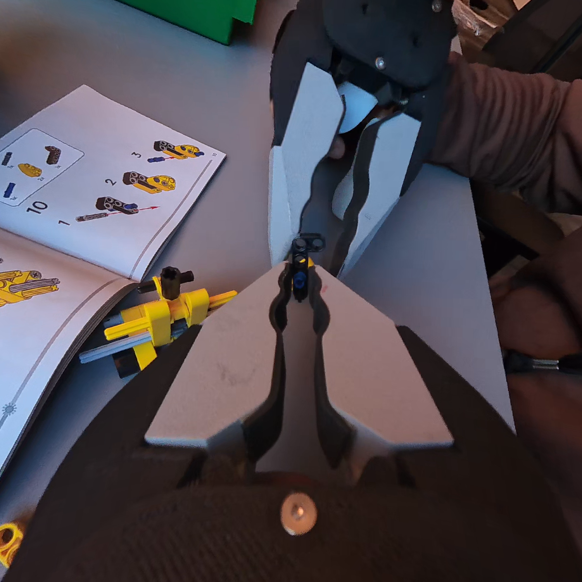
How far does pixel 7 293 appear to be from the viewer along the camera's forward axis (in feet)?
0.401

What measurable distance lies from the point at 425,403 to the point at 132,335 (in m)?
0.124

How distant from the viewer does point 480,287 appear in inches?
10.02

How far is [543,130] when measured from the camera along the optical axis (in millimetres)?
294

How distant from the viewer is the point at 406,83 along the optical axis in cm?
16.1

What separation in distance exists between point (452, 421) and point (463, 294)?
0.207 m

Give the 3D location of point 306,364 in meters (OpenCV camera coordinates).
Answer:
(0.009, 0.041, 0.175)

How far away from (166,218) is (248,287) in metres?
0.101

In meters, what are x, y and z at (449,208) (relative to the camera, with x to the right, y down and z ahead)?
(0.152, -0.079, 0.295)

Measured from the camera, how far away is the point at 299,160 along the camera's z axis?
158 mm

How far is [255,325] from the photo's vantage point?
0.313 feet

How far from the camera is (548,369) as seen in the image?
217mm

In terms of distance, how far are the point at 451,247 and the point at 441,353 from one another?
4.23 inches

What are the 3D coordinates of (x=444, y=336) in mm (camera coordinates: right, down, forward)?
(109, 32, 217)

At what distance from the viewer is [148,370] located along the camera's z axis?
0.265ft

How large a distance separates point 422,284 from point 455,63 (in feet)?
0.637

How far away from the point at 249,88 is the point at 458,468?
12.48 inches

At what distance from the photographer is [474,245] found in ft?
0.924
